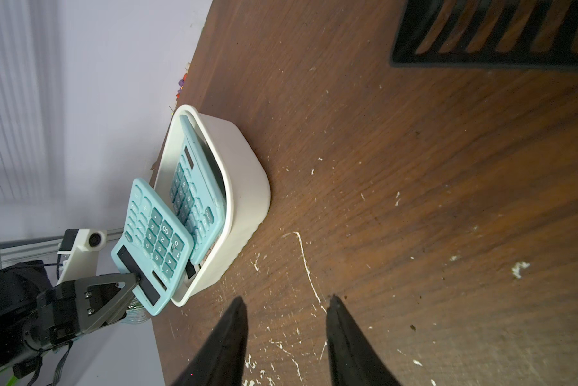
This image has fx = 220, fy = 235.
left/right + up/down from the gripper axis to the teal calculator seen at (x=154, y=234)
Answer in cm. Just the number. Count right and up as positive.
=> (-15.9, -7.6)
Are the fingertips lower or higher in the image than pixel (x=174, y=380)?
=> higher
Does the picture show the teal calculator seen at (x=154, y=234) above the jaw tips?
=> yes
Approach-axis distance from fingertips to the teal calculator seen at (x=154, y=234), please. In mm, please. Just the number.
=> 147
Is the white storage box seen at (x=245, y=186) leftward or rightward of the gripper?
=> left
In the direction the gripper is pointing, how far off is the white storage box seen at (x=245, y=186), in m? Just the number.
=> 0.126
